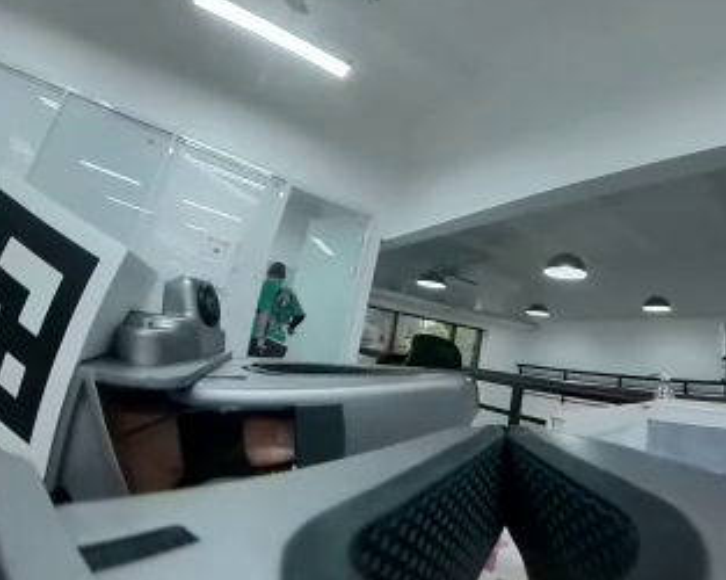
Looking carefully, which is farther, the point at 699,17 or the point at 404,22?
the point at 404,22

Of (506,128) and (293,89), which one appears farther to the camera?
(293,89)

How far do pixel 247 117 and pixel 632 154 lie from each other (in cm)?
344.2

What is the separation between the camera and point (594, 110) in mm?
1667

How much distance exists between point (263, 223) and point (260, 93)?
53.33 inches

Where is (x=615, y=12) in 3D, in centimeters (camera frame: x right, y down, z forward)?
(157.4, -200.8, 157.1)

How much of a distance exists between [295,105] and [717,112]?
12.221 ft

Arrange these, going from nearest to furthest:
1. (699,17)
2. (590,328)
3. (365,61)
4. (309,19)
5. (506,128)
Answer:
(699,17)
(506,128)
(309,19)
(365,61)
(590,328)

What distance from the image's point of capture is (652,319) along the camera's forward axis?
448.2 centimetres

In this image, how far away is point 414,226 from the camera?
3.378 m

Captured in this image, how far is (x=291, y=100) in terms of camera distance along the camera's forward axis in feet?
11.786

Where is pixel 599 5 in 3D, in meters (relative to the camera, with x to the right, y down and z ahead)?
(1.549, -2.183, 1.710)

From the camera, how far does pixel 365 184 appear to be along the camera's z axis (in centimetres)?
381.0

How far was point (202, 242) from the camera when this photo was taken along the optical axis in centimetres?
325.7

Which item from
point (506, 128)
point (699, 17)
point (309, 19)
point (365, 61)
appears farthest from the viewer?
point (365, 61)

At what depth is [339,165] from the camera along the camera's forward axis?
12.234 feet

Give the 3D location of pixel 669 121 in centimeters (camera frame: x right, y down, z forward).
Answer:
(148.9, -89.2, 118.9)

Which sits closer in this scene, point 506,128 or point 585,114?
point 585,114

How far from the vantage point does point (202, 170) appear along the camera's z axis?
330.3 cm

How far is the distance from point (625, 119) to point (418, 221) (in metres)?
2.109

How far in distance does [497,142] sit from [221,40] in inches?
111.35

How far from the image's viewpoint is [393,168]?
3929 millimetres

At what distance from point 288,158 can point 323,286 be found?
4.394ft
